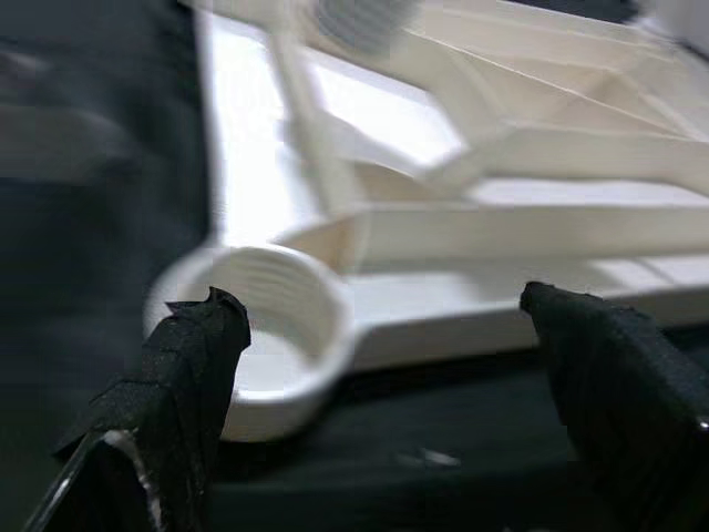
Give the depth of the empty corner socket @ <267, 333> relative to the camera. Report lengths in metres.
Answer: 0.161 meters
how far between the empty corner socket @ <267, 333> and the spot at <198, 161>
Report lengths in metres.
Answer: 0.098 meters
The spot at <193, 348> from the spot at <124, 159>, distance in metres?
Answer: 0.160 meters
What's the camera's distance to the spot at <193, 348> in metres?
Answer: 0.073 meters
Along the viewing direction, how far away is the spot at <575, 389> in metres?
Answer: 0.083 meters
